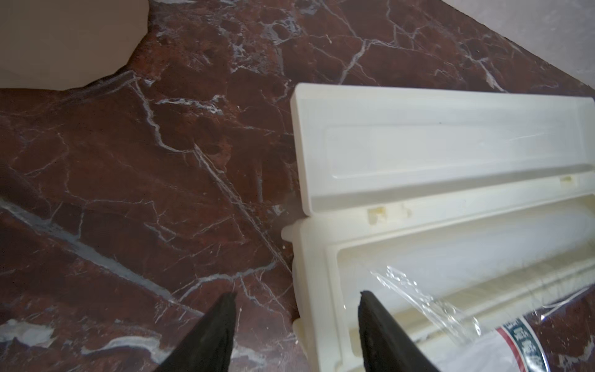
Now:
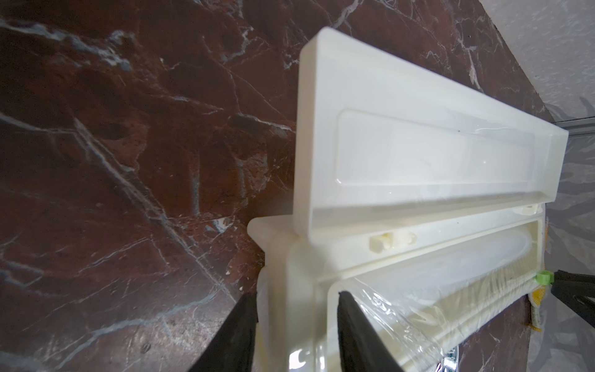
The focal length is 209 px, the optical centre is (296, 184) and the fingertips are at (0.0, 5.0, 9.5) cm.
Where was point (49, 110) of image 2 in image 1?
[183, 140]
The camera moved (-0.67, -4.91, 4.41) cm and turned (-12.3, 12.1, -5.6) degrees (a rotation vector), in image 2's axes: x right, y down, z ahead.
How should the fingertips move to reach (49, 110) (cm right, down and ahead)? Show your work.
Same point in image 1: (183, 140)
Lens distortion: small
With the camera's turn undone = (183, 140) rotated by (12.3, -12.1, 5.6) degrees = (112, 62)
Shift in x = 112 - 49 = 63 px
Pixels from centre = 112 - 296 = -184 px
Depth = (focal length * move right - pixels from centre * move ahead) / shift = (209 * (-0.67) - (-184) * 4.41) / 63 = (-140.03 - (-811.44)) / 63 = 671.41 / 63 = 10.7 cm
Right of the camera: about -12.7 cm
Down from the camera: about -3.6 cm
Offset = (right, down, depth) - fingertips = (-12.7, -3.6, 10.7) - (0.0, 5.0, 9.5) = (-12.7, -8.6, 1.2) cm
Between the fingers? no
